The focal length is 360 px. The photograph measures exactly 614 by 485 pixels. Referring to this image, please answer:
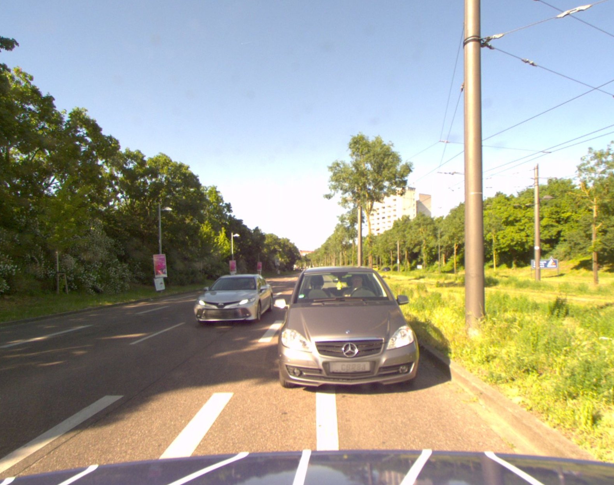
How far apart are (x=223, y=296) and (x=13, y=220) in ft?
50.9

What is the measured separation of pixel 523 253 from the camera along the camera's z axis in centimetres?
5275

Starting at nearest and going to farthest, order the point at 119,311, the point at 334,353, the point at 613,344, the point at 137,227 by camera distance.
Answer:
1. the point at 334,353
2. the point at 613,344
3. the point at 119,311
4. the point at 137,227

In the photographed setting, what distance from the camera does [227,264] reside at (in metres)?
54.7

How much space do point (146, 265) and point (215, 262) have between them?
746 inches

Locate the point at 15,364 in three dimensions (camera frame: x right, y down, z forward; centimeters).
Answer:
(-570, 240, 678)

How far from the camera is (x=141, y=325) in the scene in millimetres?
11246

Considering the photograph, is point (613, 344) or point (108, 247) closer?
point (613, 344)

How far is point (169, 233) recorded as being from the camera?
99.3 ft

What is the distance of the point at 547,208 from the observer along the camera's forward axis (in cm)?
4960

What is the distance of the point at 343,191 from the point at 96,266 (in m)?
16.1

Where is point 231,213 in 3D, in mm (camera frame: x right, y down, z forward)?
(-12219, -4456, 57866)

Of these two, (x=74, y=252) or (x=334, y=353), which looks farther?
(x=74, y=252)

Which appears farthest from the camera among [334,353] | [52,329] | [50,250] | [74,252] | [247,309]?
[74,252]

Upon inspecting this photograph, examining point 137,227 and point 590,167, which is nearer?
point 590,167

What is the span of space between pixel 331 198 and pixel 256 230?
43005mm

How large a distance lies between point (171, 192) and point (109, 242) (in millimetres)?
6109

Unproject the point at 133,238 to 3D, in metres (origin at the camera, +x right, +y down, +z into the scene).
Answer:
(-13.90, -0.24, 28.61)

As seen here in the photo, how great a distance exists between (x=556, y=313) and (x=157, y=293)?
23045 millimetres

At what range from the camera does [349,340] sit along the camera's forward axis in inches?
160

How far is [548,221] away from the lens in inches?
1817

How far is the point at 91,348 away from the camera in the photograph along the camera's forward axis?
26.4 ft

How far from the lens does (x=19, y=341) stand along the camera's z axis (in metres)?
9.35
